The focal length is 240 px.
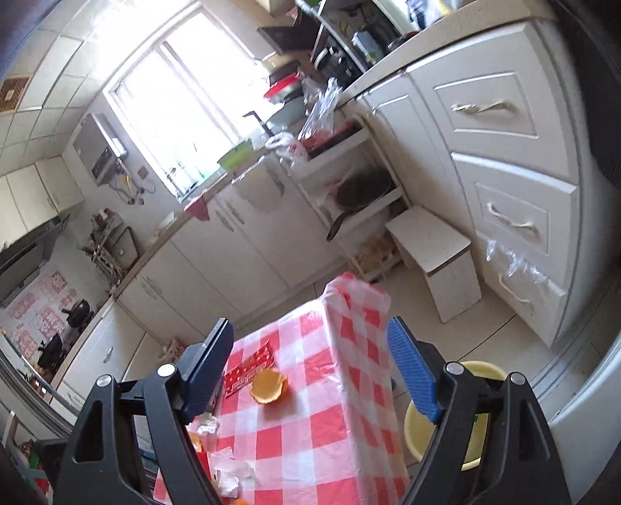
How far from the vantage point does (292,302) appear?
136.9 centimetres

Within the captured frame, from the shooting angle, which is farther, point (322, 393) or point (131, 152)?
point (131, 152)

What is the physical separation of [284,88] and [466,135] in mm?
1088

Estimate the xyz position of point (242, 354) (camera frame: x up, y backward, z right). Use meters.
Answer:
(-0.222, -0.510, -0.158)

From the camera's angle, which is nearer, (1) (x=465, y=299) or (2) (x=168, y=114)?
(1) (x=465, y=299)

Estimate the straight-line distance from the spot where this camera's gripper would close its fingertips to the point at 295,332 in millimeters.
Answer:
359

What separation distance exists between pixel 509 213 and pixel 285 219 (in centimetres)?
97.9

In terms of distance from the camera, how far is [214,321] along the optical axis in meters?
1.43

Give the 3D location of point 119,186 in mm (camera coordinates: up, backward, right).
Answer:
(591, -1396, -1538)

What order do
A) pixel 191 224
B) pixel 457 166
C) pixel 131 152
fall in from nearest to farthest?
pixel 457 166, pixel 191 224, pixel 131 152

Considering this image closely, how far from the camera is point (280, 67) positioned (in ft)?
3.45

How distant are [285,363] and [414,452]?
0.981 feet

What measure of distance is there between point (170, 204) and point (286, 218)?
105.5 centimetres

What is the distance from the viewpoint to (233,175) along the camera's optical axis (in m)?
1.05

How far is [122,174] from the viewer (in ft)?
4.46

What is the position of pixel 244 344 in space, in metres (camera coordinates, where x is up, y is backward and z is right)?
(-0.206, -0.540, -0.159)

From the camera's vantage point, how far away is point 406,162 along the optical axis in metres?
0.72

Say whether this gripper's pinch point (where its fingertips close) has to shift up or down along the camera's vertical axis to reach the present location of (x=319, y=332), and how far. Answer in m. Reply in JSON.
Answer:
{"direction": "down", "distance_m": 0.098}

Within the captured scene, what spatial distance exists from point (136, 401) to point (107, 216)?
7.093 ft

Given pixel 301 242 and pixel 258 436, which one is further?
pixel 301 242

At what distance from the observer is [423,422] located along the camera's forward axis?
36.3cm

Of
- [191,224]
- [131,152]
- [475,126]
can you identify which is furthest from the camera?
[131,152]

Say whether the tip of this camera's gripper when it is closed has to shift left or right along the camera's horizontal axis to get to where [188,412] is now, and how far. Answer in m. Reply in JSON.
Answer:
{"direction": "left", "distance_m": 0.041}

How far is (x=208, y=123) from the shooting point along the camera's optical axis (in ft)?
4.68

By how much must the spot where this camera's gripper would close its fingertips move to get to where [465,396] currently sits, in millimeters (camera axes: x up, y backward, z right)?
(-7, 75, 49)

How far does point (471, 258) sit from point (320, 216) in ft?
2.40

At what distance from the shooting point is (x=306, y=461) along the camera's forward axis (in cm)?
23.3
